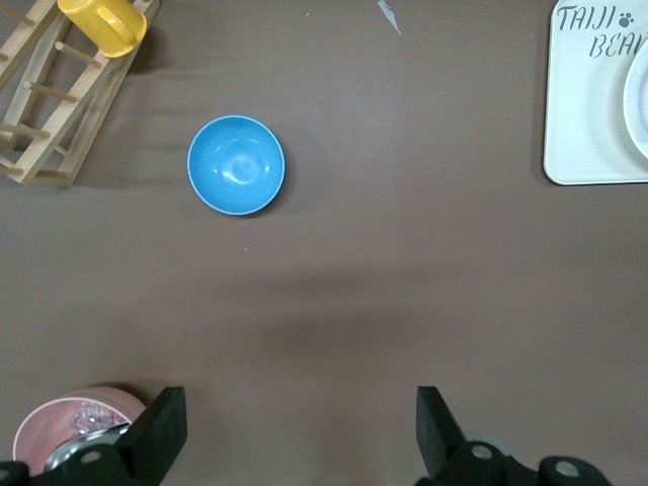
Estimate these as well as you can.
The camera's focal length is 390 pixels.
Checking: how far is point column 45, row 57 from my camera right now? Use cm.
I'd estimate 55.1 centimeters.
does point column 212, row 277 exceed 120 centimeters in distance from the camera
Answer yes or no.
no
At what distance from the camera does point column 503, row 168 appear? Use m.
Close to 0.581 meters.
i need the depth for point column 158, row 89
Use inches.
Depth: 22.5 inches.
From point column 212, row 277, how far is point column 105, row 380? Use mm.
It's about 256 millimeters.
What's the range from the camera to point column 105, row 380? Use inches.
Roughly 25.4 inches.
